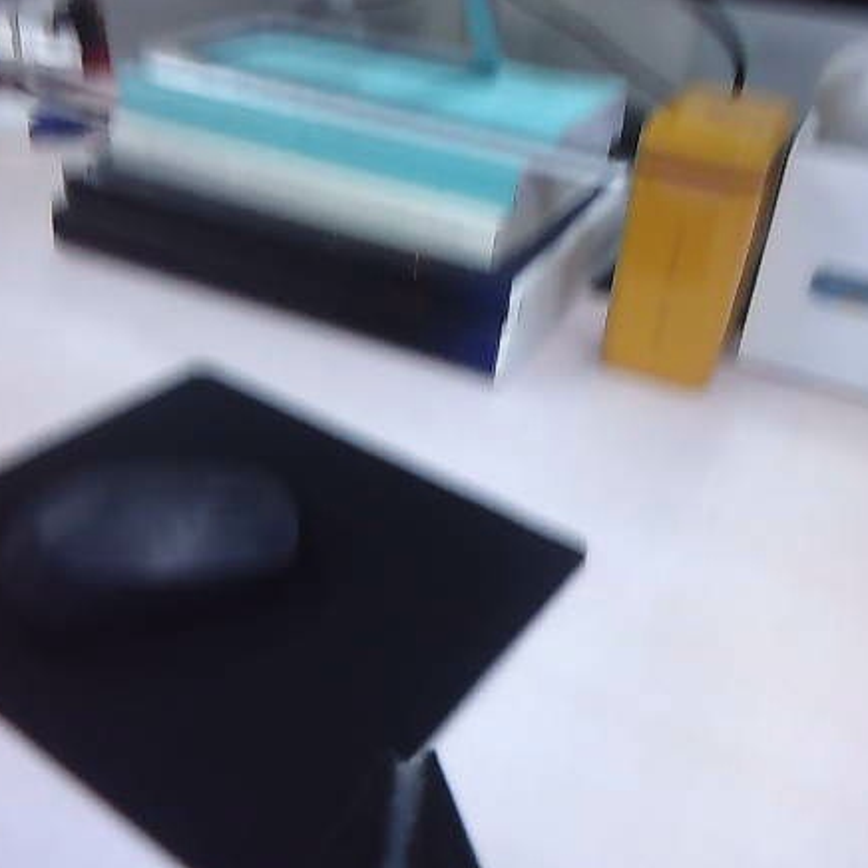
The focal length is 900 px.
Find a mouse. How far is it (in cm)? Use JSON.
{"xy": [124, 542], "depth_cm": 29.6}
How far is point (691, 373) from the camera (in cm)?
46.3
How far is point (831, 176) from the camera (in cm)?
42.9
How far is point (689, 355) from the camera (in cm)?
45.8
